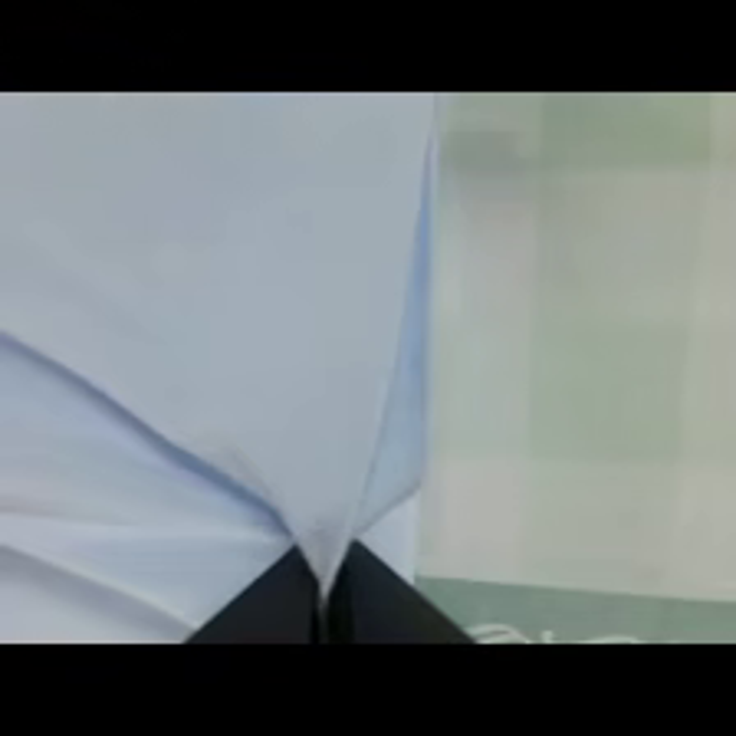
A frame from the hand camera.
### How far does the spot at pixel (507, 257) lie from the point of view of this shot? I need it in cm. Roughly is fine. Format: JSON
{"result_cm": 20}

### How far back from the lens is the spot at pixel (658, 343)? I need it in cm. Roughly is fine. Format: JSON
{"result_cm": 20}

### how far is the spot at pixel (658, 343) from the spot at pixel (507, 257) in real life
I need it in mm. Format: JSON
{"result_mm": 46}

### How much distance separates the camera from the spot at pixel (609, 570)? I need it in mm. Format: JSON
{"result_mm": 223}

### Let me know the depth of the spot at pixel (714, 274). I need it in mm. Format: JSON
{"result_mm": 194}

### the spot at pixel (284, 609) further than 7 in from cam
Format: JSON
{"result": false}

